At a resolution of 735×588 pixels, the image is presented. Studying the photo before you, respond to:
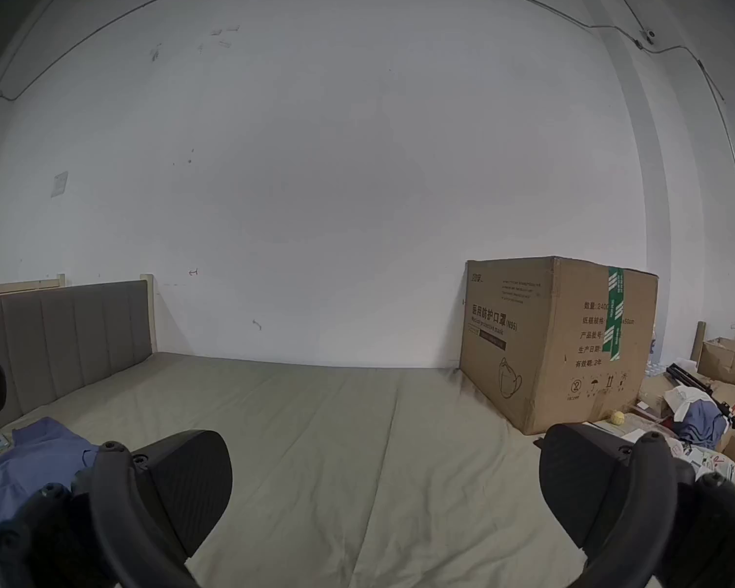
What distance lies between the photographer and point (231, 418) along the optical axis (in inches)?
26.23

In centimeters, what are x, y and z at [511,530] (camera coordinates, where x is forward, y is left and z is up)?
(31.4, -24.1, -40.4)

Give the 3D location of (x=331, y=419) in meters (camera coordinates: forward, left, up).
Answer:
(0.722, 0.104, -0.351)

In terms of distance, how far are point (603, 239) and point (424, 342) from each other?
1.238 metres

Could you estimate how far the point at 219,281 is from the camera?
115.2cm

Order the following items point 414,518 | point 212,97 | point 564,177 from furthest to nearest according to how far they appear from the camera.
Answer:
point 564,177, point 212,97, point 414,518

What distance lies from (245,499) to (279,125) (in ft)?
4.504

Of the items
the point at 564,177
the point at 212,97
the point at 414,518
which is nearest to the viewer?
the point at 414,518

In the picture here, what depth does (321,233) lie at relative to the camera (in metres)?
1.160

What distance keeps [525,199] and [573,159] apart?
1.557ft

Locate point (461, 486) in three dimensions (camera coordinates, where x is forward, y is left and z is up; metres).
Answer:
(0.449, -0.185, -0.388)

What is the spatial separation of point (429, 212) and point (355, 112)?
589 mm

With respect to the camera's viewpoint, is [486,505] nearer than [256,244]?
Yes

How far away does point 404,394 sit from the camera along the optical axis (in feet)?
3.008

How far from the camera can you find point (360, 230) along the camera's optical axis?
116.6 centimetres

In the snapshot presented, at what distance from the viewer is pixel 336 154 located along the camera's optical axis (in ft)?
3.708

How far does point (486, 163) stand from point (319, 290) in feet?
3.233

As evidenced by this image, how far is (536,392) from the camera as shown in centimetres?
62.0

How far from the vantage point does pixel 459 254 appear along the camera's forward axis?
119.3 cm

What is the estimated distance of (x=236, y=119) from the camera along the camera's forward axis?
1.087 meters

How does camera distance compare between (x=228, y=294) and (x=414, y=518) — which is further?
(x=228, y=294)

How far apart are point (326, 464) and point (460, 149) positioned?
1.329 metres
